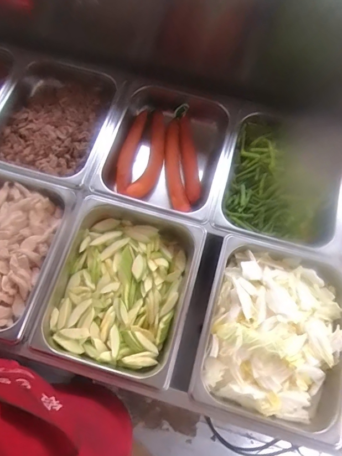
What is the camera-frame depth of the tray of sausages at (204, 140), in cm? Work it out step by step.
Opposite edges: (97, 154), (213, 186)
Physical size across the view ≈ 28.4 cm
Apparent size = √((213 − 97)² + (186 − 154)²) = 120 px
Focal length ≈ 350 px
Distance = focal length × physical size ÷ apparent size = 350 × 28.4 ÷ 120 = 82.8 cm
